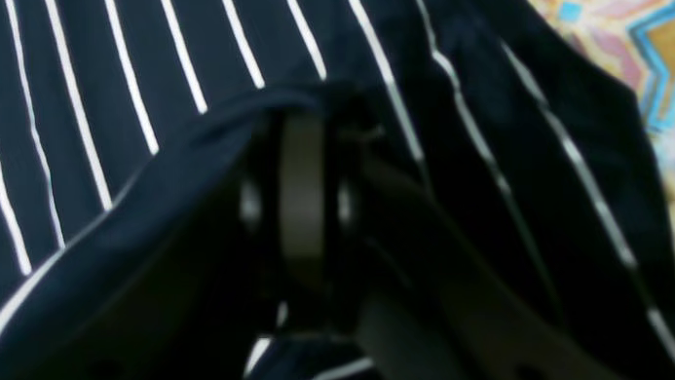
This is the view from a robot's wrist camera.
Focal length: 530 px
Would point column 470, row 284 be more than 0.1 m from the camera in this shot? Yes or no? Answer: no
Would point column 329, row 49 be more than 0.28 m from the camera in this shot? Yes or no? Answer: no
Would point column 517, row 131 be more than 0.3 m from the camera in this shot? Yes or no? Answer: no
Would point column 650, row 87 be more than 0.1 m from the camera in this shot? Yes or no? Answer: yes
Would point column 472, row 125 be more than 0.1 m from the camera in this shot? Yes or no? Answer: yes
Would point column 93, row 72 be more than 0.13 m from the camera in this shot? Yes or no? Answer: yes
